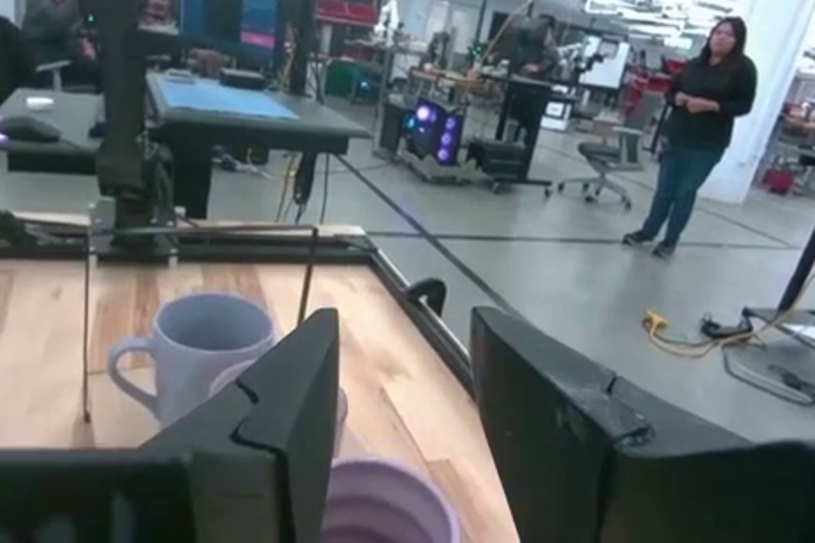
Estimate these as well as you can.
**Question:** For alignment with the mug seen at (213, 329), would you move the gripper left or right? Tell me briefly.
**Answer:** My answer: left.

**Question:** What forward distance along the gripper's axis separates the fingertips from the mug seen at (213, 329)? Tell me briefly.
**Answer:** Estimated 0.307 m.

